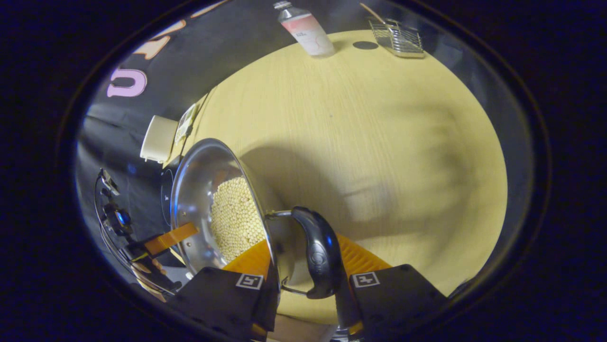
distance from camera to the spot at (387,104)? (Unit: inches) 6.5in
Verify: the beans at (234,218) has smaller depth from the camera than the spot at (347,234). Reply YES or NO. NO
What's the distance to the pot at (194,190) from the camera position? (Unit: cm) 24.8cm
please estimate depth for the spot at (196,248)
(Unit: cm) 22.5cm
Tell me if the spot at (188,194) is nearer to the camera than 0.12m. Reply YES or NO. NO
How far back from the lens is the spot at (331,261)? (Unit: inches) 3.3in
